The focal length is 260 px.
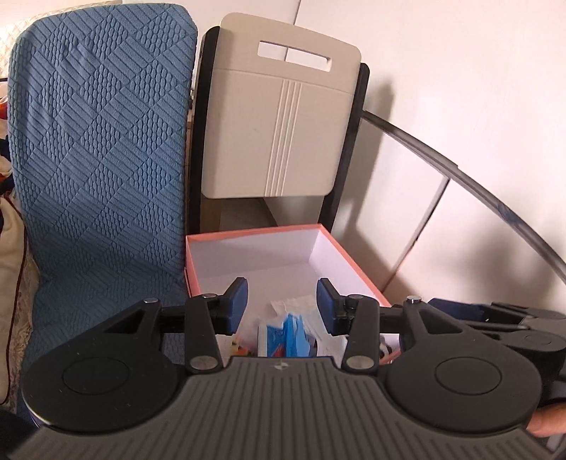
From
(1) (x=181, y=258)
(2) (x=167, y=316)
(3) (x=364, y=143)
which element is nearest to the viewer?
(2) (x=167, y=316)

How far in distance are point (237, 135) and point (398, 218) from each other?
410 mm

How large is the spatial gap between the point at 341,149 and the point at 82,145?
0.522 m

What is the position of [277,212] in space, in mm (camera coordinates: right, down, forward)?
(-32, -59, 1342)

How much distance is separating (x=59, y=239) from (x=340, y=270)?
60.3 cm

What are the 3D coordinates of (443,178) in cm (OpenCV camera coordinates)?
(32.4, -9.1, 46.3)

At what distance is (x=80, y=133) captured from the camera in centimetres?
32.9

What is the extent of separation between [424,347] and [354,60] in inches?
22.13

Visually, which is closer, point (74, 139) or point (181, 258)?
point (74, 139)

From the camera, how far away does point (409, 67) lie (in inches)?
20.54

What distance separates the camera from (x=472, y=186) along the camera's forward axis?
0.413 metres

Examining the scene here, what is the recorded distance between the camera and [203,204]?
0.500 meters

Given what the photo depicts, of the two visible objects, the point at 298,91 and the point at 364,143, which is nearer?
the point at 298,91

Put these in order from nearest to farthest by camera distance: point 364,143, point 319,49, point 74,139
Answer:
point 74,139 < point 319,49 < point 364,143

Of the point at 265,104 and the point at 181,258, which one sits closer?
the point at 265,104

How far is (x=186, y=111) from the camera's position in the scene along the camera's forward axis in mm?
385

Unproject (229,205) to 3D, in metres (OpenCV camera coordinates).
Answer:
(-0.293, -0.101, 1.411)

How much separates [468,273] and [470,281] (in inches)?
0.64

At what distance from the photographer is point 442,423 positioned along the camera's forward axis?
0.035 m

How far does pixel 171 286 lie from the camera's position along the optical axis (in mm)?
511

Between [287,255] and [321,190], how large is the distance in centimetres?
17.2

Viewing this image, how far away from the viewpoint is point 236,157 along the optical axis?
1.557 feet

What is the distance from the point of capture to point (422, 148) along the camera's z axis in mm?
525
